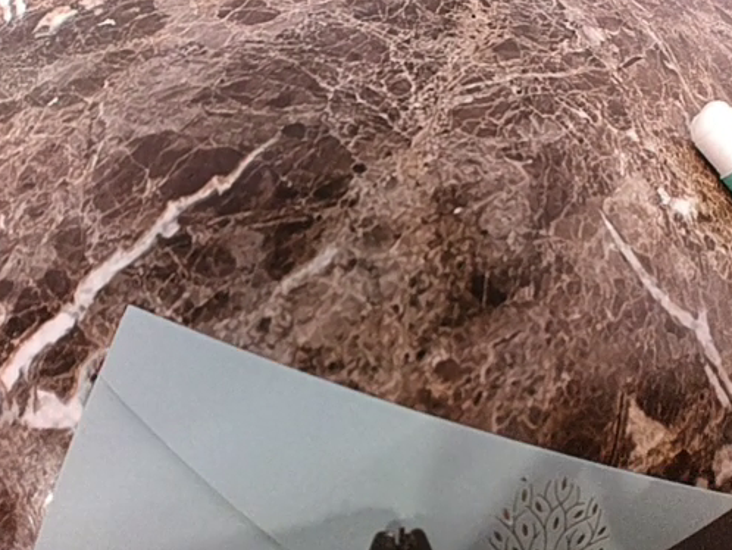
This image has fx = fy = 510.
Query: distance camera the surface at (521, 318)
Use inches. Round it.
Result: around 5 inches
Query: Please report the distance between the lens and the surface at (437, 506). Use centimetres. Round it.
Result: around 10 centimetres
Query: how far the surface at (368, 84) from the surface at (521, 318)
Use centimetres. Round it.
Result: around 8 centimetres
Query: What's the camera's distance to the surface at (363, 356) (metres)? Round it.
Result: around 0.11 metres
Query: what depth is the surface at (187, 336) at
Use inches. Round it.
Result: around 4 inches
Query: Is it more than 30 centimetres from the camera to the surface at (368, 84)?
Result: no
